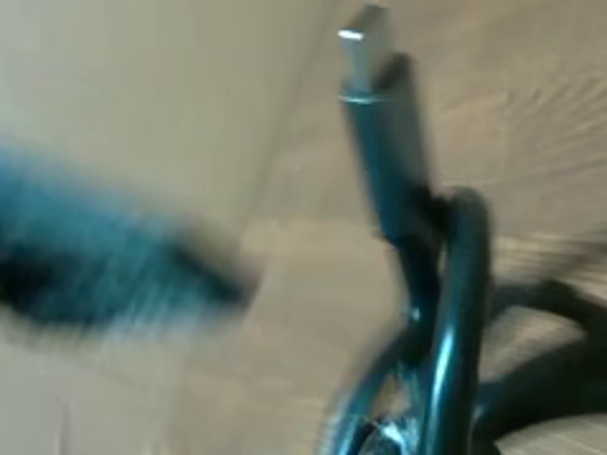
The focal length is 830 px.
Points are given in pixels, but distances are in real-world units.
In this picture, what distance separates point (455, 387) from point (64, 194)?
4.9 cm

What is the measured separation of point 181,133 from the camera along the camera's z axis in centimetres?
107.0

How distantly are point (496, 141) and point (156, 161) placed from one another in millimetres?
528

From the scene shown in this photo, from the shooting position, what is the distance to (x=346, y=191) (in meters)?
0.85

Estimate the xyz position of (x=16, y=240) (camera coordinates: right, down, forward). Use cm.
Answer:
(-3.1, 0.1, 9.9)

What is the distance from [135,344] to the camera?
41.56 inches

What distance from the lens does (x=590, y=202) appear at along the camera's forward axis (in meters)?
0.52

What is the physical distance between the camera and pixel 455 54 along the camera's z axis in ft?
2.50

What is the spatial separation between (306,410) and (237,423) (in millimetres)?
143

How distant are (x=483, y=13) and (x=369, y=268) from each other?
258 millimetres

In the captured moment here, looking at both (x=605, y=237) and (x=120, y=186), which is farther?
(x=120, y=186)

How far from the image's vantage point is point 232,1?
1082 millimetres

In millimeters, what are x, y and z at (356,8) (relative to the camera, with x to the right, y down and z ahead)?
(69, -277, 1037)

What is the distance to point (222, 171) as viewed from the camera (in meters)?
1.09

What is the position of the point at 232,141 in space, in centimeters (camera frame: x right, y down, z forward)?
(-8.6, -11.2, 109.1)

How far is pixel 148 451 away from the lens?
106.2cm

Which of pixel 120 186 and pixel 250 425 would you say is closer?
pixel 250 425

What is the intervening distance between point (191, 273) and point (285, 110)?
3.373 ft

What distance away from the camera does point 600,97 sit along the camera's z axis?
1.812ft

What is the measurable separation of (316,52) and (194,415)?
48.1 cm

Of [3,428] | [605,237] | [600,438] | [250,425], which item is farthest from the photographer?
[3,428]

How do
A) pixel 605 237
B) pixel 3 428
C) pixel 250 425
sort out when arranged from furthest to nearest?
pixel 3 428 → pixel 250 425 → pixel 605 237
